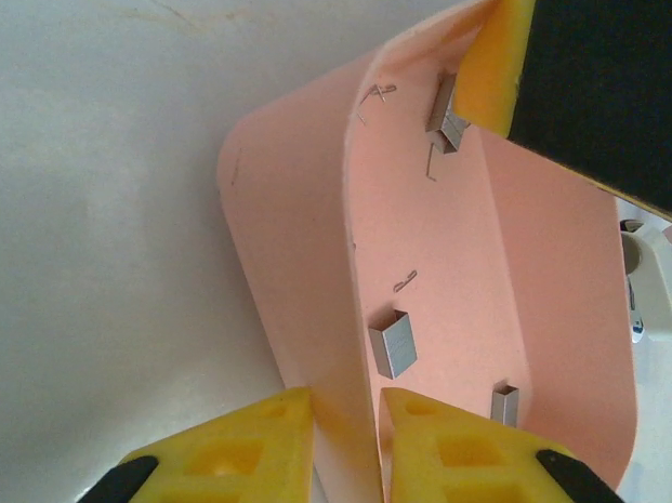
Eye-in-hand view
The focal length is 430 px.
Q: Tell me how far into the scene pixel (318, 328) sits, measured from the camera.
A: 0.083 metres.
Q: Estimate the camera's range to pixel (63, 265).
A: 0.088 metres.
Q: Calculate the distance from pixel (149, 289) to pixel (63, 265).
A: 0.018 metres.
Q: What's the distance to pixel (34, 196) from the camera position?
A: 0.084 metres.
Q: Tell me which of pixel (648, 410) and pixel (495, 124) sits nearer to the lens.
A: Pixel (495, 124).
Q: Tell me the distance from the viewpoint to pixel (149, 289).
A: 0.098 metres.
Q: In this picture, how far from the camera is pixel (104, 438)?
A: 0.094 metres.
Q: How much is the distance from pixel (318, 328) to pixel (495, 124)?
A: 0.055 metres.
